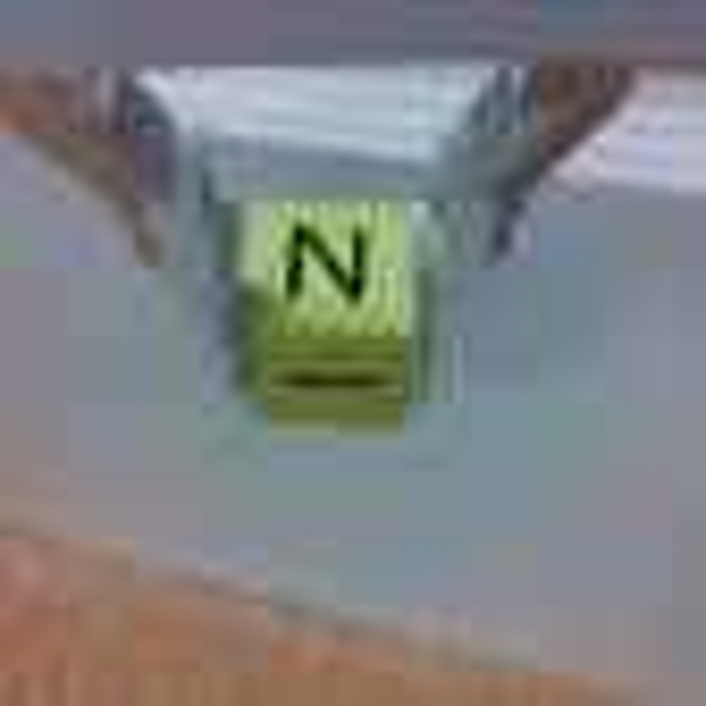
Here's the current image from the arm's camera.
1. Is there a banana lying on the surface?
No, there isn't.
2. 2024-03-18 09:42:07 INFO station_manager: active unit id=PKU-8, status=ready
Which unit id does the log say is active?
The active unit id is PKU-8.
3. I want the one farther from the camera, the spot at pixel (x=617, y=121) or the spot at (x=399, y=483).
spot at (x=399, y=483)
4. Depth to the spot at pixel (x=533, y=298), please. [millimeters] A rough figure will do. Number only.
280
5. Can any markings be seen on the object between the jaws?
Yes, there are dark markings on its visible faces.
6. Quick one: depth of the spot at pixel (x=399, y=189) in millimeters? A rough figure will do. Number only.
270
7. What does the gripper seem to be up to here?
Picking up or placing a block
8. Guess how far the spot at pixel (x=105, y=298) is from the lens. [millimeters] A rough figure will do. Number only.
345
